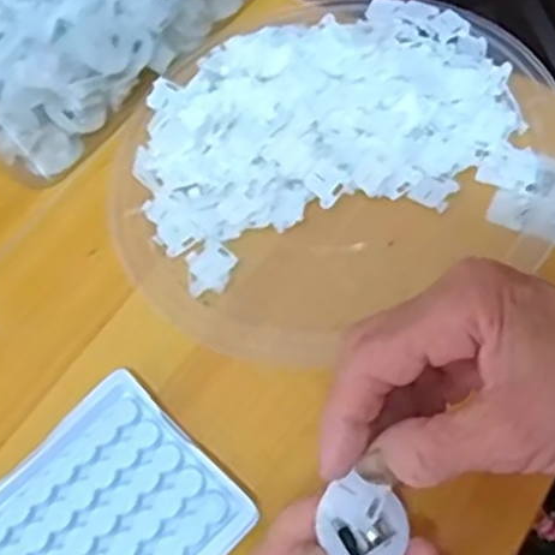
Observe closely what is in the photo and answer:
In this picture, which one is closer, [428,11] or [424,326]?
[424,326]

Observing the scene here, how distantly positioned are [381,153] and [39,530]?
0.230m

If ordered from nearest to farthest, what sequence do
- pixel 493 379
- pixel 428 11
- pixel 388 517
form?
pixel 493 379, pixel 388 517, pixel 428 11

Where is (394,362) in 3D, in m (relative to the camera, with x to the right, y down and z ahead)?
(0.039, 0.028, 0.278)

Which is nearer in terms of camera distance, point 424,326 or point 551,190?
point 424,326

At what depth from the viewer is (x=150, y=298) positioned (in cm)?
41.4

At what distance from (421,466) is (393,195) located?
180 mm

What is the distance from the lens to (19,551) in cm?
36.3

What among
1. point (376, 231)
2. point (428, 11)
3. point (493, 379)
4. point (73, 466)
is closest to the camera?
point (493, 379)

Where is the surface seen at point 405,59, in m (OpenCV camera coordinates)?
(0.069, -0.117, 0.440)

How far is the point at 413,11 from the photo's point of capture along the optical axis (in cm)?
46.4

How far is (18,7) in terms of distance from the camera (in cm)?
46.5

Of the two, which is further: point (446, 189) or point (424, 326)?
point (446, 189)

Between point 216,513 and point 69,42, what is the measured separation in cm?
25.3

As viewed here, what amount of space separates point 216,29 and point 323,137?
0.408ft

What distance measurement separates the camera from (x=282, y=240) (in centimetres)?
42.0

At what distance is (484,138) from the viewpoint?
0.418m

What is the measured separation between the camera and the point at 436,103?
1.418 ft

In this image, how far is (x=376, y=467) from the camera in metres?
0.288

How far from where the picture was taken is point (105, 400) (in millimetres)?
388

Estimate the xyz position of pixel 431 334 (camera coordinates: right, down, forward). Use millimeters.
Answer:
(51, 19, 274)

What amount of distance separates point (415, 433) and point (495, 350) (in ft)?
0.126

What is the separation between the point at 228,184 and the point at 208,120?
0.128 feet
